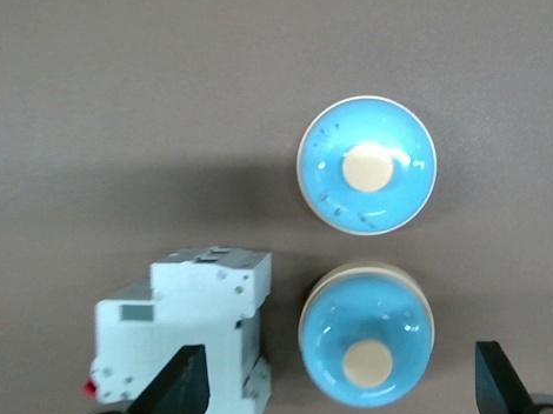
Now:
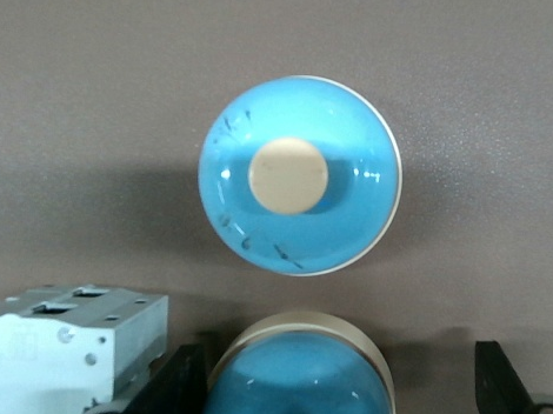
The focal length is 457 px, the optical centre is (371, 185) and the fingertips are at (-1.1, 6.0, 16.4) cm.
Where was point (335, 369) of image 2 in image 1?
[395, 297]
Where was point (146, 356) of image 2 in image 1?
[264, 292]
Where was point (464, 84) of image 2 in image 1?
[477, 96]
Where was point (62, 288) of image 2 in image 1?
[199, 249]
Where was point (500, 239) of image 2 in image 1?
[505, 207]
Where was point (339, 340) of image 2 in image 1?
[395, 278]
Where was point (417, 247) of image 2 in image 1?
[446, 213]
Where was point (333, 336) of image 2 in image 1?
[391, 276]
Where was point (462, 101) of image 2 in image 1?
[477, 108]
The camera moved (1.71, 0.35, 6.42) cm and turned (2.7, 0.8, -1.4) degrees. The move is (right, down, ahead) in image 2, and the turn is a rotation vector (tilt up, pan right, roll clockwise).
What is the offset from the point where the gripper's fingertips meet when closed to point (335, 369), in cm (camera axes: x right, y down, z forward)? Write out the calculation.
In image 1: (395, 297)
Lens distortion: small
Without the rotation = (395, 297) rotated by (-2.7, -0.8, 1.4) degrees = (386, 321)
Parallax in x = 386 - 335 = 51 px
Pixels from centre = 386 - 371 = 15 px
Depth = (focal length * move right - pixels from centre * move ahead) / parallax = (457 * 1.71 - 15 * 6.42) / 51 = (781.47 - 96.3) / 51 = 685.17 / 51 = 13.4 cm
Right of the camera = (x - centre x) * depth / focal length = (335 - 371) * 13.4 / 457 = -1.1 cm
Down from the camera = (y - centre y) * depth / focal length = (369 - 185) * 13.4 / 457 = 5.4 cm
From the fingertips = (right, down, depth) - fingertips = (-1.1, 5.4, 13.4) - (-1.1, 6.0, 16.4) = (0.0, -0.6, -3.0) cm
Between the fingers? maybe
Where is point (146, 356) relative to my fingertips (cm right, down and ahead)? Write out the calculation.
In image 1: (264, 292)
Lens distortion: small
Without the rotation = (264, 292) rotated by (-2.7, -0.8, 1.4) degrees = (253, 313)
Parallax in x = 253 - 146 = 107 px
Pixels from centre = 253 - 371 = -118 px
Depth = (focal length * move right - pixels from centre * move ahead) / parallax = (457 * 1.71 - (-118) * 6.42) / 107 = (781.47 - (-757.56)) / 107 = 1539.03 / 107 = 14.4 cm
Right of the camera ~ -7.2 cm
Down from the camera ~ 5.5 cm
From the fingertips = (right, down, depth) - fingertips = (-7.2, 5.5, 14.4) - (-1.1, 6.0, 16.4) = (-6.1, -0.5, -2.0) cm
Between the fingers? no
